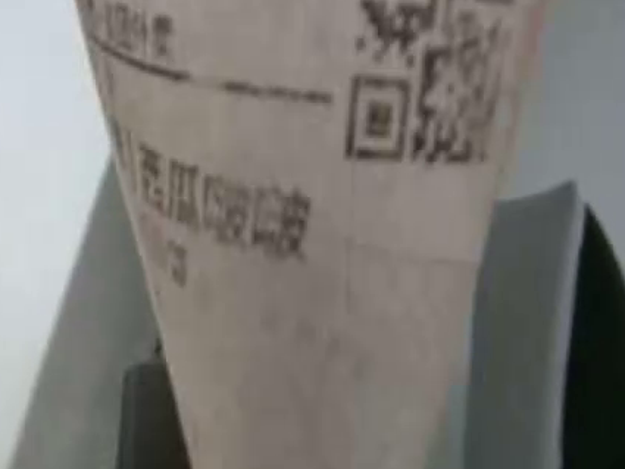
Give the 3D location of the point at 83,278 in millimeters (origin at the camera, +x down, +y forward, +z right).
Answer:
(37, 827, -275)

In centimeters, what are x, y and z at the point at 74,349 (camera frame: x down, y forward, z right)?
(10.4, 84.6, -29.4)

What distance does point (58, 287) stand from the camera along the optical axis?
2.655 feet

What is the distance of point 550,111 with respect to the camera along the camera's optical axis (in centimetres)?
289.1

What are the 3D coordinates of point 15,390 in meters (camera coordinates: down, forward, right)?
(0.139, 0.808, -0.358)

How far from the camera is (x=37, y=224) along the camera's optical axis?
832 mm

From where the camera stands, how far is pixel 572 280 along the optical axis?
1463 mm

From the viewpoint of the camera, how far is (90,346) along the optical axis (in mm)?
873

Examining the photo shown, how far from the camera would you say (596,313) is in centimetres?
152.1

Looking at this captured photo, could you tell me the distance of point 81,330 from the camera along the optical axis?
2.787 feet

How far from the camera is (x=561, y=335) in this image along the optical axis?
1.478 meters

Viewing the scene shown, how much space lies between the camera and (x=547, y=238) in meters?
1.518
